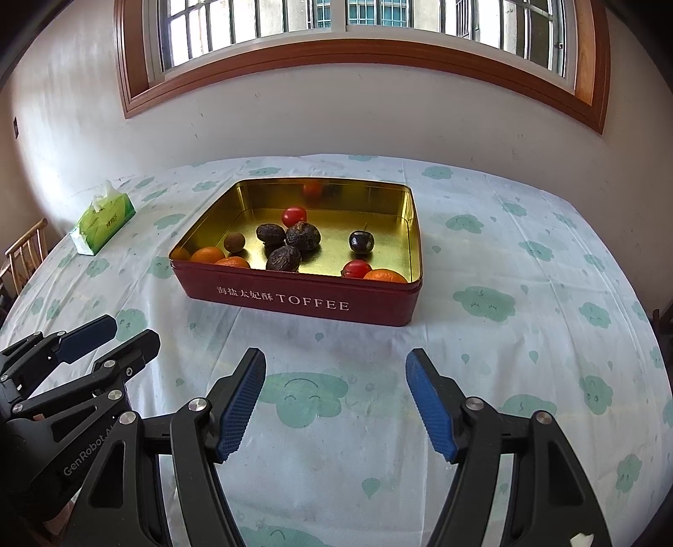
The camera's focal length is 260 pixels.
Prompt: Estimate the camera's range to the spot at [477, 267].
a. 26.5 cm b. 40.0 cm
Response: a

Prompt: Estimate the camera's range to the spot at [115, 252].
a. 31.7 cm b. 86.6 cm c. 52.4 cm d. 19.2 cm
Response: a

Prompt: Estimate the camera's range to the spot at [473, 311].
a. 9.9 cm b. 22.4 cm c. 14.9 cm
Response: b

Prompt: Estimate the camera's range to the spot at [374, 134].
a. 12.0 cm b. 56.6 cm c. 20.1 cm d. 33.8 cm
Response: b

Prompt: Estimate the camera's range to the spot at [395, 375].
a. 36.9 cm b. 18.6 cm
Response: b

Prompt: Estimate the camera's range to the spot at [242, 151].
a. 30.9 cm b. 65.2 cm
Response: b

